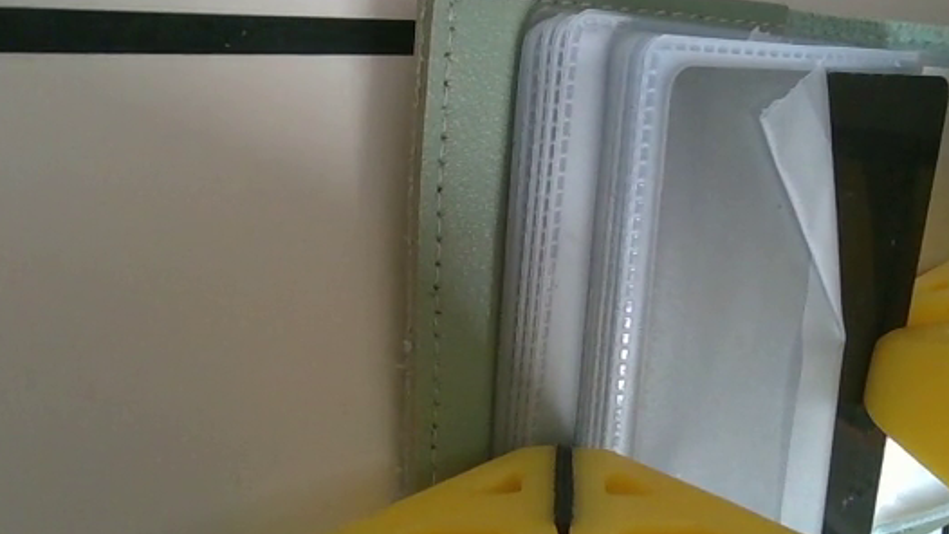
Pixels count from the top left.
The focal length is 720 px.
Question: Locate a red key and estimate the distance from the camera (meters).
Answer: Not found.

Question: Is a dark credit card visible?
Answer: Yes.

